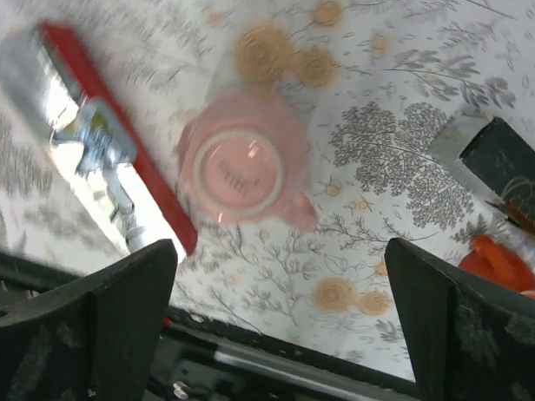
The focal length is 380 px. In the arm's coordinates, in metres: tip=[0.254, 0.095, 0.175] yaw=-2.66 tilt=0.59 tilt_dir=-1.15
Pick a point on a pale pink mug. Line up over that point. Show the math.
Pale pink mug: pixel (241, 148)
Where the gripper would land: (277, 202)
Gap right in the picture ~ -0.017 m
Gap up in the picture ~ 0.029 m
Picture right, in the arm's axes = (cos(yaw), sin(yaw)) = (cos(-2.66), sin(-2.66)) = (-0.886, -0.463)
Picture up, in the arm's axes = (-sin(yaw), cos(yaw)) = (0.463, -0.886)
Move = gap right * picture right + gap up * picture up = -0.017 * (-0.886, -0.463) + 0.029 * (0.463, -0.886) = (0.028, -0.018) m
New position = tip + move = (0.254, 0.095) + (0.028, -0.018) = (0.282, 0.077) m
Length of the move = sqrt(0.028**2 + (-0.018)**2) = 0.033 m
Lined up already (within 0.02 m)? 0.033 >= 0.02, so no
